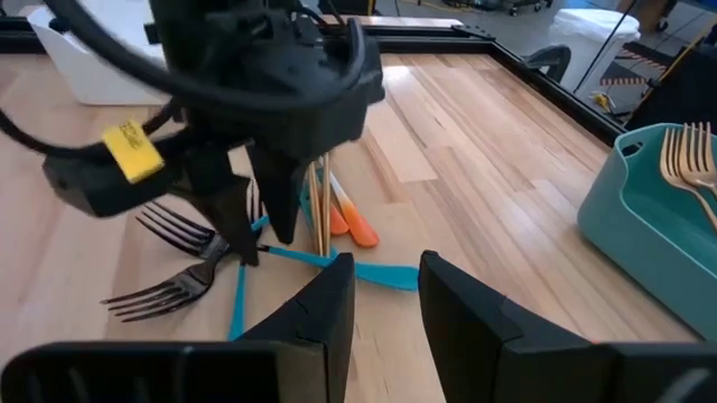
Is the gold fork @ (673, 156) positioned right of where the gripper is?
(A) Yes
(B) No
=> (A) Yes
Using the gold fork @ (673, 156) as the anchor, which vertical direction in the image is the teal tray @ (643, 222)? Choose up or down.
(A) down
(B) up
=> (A) down
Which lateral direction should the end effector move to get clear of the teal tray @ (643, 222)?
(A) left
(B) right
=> (A) left
